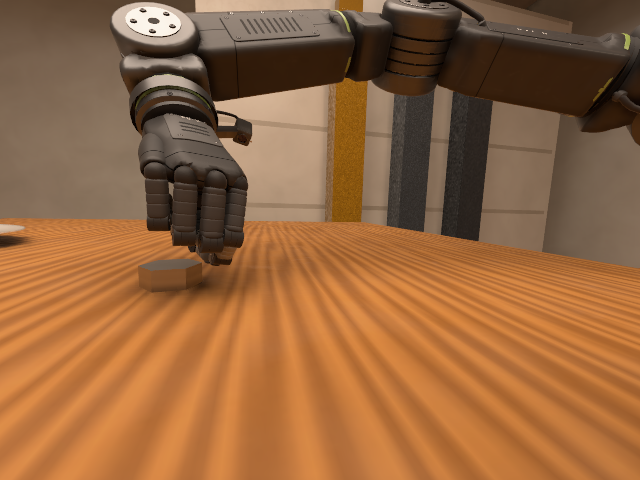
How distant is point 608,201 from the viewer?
2.010 m

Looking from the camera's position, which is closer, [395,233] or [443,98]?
[395,233]

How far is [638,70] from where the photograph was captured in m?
0.277

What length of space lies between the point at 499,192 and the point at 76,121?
11.039 feet

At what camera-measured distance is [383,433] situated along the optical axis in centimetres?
7.8

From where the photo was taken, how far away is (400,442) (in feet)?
0.247

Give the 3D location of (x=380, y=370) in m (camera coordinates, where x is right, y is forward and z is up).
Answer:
(0.024, 0.108, -0.052)

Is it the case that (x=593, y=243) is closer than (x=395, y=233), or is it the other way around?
(x=395, y=233)

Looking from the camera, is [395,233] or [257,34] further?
[395,233]

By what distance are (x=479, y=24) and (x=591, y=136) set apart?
8.826ft

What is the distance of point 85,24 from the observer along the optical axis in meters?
2.199

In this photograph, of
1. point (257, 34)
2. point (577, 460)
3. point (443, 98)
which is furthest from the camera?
point (443, 98)

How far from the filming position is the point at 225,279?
0.230 meters

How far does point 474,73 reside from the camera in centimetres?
32.1

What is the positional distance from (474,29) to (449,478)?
40.2 centimetres

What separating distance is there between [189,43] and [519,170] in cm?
225.8

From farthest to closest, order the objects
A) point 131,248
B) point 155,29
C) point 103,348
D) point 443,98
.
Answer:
point 443,98
point 131,248
point 155,29
point 103,348

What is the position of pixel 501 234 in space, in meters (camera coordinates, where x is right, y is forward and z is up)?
(1.286, 1.921, 0.039)

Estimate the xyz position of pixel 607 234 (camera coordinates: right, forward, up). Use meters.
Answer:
(2.138, 2.016, 0.041)

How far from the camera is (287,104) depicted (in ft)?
4.760

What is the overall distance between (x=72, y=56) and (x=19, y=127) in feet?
2.342

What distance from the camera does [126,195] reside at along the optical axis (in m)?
2.427

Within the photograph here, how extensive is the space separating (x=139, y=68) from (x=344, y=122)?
4.286ft
